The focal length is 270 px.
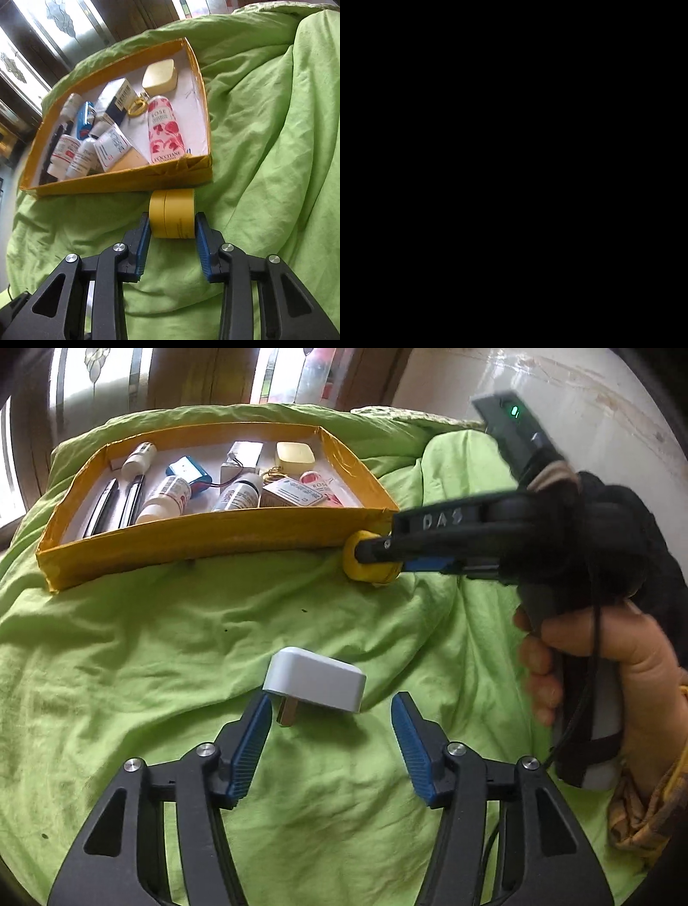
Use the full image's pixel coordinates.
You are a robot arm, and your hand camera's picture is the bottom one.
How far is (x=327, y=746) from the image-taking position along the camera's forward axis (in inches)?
4.98

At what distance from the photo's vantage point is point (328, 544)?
0.706 feet

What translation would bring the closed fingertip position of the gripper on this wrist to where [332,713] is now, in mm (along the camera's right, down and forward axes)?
(1, 12, 14)

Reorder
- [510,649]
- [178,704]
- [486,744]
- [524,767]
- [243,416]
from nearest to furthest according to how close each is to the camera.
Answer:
1. [524,767]
2. [178,704]
3. [486,744]
4. [510,649]
5. [243,416]

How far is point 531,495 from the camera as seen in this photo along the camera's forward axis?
0.068 meters

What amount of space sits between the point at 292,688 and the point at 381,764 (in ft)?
0.211

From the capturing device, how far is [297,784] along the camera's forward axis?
10.8 cm

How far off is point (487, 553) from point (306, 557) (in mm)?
145

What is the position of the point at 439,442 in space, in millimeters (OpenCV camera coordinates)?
(182, -316, 337)

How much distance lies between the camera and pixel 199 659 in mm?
145

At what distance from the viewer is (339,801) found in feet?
0.358

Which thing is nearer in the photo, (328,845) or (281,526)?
(328,845)

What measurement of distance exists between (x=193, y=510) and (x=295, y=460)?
5.45 inches

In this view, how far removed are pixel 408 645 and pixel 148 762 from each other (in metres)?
0.183

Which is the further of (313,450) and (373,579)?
(313,450)

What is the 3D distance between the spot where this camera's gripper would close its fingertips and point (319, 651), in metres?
0.046

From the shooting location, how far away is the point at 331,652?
0.172 metres

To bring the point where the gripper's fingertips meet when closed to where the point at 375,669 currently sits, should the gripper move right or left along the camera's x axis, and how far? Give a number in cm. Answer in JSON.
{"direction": "right", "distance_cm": 3.0}

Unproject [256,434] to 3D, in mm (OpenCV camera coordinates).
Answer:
(-102, -270, 282)

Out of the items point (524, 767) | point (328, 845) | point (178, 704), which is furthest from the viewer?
point (178, 704)

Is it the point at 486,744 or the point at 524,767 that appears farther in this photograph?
the point at 486,744

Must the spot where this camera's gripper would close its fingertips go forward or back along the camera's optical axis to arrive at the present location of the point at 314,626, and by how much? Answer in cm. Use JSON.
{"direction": "forward", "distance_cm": 5.0}

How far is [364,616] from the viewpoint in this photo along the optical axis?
0.641ft

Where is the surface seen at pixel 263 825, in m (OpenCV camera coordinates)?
(-0.031, 0.089, 0.094)

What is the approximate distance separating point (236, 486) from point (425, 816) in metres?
0.264

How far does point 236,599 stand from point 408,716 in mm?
130

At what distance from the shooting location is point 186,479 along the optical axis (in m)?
0.198
